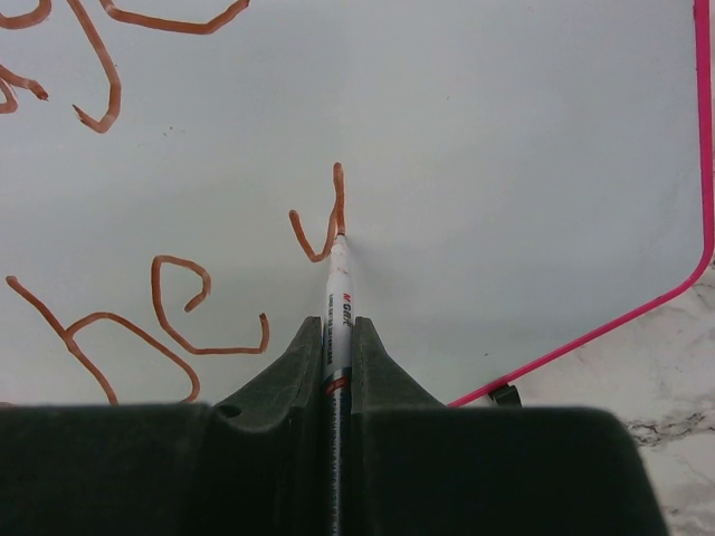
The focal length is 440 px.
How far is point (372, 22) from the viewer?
14.5 cm

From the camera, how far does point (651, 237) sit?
0.677 ft

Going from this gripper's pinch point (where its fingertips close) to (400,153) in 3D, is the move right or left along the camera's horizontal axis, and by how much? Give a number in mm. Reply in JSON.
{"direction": "right", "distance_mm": 21}

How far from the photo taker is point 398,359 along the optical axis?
0.721 ft

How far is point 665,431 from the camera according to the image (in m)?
0.268

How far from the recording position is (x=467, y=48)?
154mm

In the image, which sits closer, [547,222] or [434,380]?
[547,222]

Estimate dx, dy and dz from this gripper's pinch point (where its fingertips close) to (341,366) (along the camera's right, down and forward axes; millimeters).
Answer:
(2, 2, -51)

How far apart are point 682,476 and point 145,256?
0.326 m

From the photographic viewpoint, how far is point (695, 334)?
0.269 meters

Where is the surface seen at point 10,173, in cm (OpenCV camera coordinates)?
(-12.1, -3.3, 14.9)

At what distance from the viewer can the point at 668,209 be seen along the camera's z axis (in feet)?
0.654

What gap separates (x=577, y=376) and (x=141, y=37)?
28.2cm

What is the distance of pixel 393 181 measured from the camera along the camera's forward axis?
17.4 cm

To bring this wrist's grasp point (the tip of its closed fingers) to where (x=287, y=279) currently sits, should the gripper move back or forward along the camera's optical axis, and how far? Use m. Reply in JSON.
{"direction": "forward", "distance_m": 0.038}

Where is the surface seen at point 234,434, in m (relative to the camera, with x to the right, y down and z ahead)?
(-0.010, 0.013, 0.034)

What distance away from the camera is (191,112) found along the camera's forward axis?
0.150m

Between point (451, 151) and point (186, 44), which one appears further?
point (451, 151)

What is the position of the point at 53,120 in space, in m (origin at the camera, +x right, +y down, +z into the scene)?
(-0.102, -0.050, 0.144)

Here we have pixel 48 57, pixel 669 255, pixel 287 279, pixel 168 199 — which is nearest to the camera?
pixel 48 57

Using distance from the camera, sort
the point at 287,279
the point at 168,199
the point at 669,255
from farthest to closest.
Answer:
the point at 669,255
the point at 287,279
the point at 168,199

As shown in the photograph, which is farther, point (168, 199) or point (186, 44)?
point (168, 199)

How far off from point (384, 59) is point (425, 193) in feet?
0.174

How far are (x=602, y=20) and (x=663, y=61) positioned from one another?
32 mm

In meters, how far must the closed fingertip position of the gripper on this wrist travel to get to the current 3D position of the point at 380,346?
0.039

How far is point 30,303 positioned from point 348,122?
145 mm

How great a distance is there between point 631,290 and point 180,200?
0.217 metres
